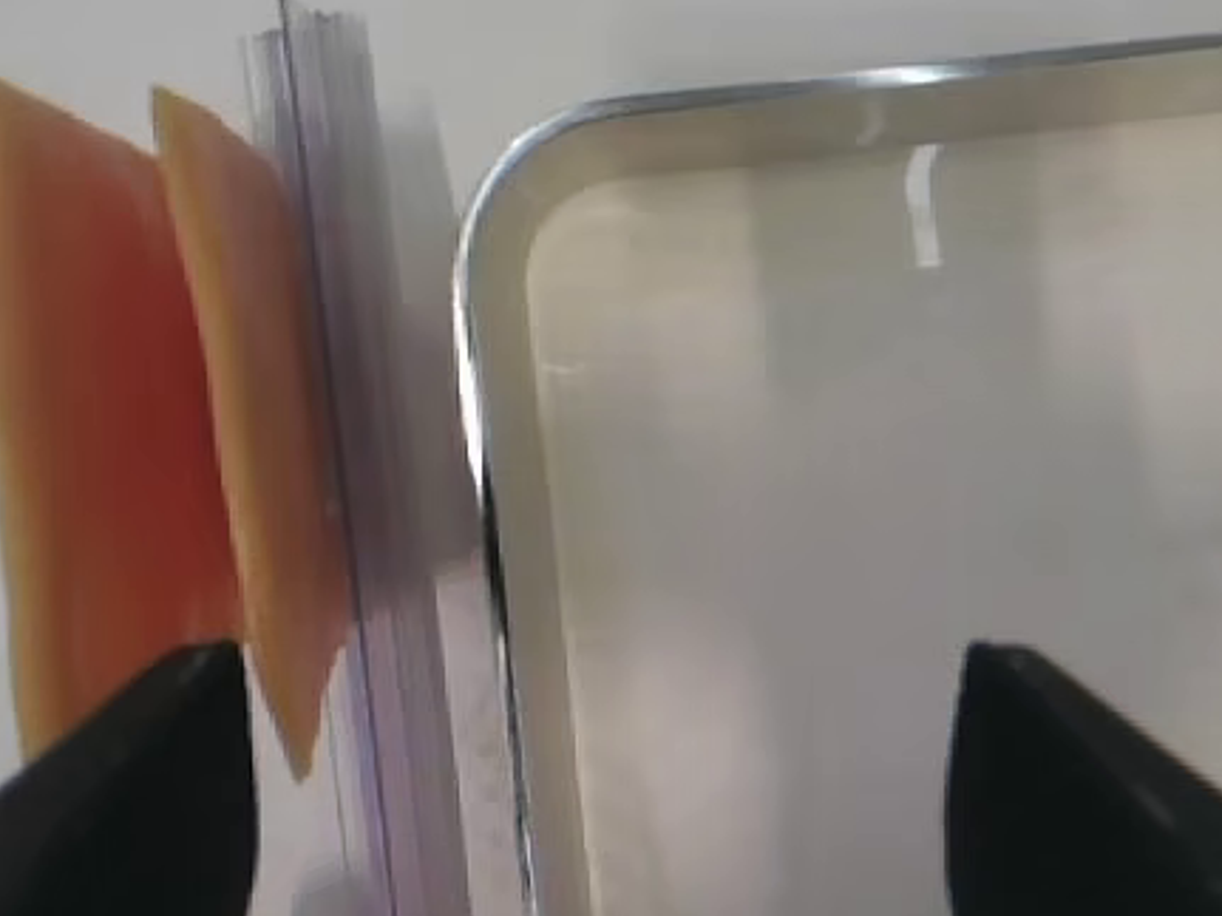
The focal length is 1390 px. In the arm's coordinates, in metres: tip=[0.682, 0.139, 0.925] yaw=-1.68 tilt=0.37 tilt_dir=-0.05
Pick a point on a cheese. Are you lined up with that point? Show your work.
Cheese: pixel (106, 472)
Going straight down, the gripper lands at: (605, 527)
Gap right in the picture ~ -0.064 m
Gap up in the picture ~ 0.016 m
Picture right, in the arm's axes = (cos(yaw), sin(yaw)) = (cos(-1.68), sin(-1.68)) = (-0.109, -0.994)
Picture up, in the arm's axes = (-sin(yaw), cos(yaw)) = (0.994, -0.109)
Move = gap right * picture right + gap up * picture up = -0.064 * (-0.109, -0.994) + 0.016 * (0.994, -0.109) = (0.023, 0.062) m
Target = tip + move = (0.682, 0.139) + (0.023, 0.062) = (0.705, 0.201) m
Length of the move = sqrt(0.023**2 + 0.062**2) = 0.066 m
Lined up (within 0.02 m)? 0.066 >= 0.02, so no
